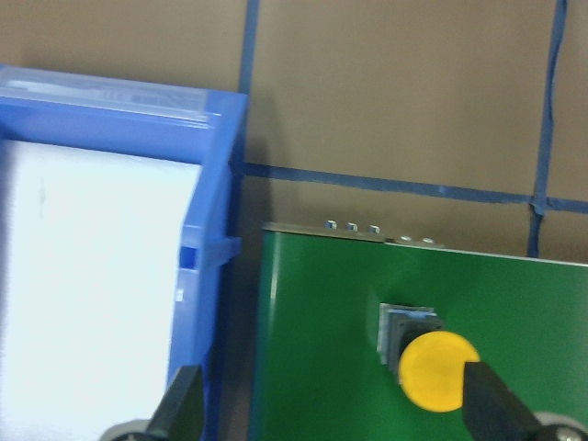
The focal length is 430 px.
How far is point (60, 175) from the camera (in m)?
0.317
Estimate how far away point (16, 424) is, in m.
0.314
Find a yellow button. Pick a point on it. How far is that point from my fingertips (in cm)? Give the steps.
Where the fingertips would meet: at (329, 374), depth ~ 16.0 cm
Yellow button: at (434, 360), depth ~ 21.7 cm
Forward = object depth - fingertip depth = 21.7 - 16.0 = 5.7 cm
Right of the fingertips ~ 5.8 cm
Down from the fingertips ~ 1.3 cm
Distance = sqrt(forward**2 + right**2 + down**2) = sqrt(5.7**2 + 5.8**2 + 1.3**2) = 8.2 cm
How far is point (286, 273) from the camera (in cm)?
27.2
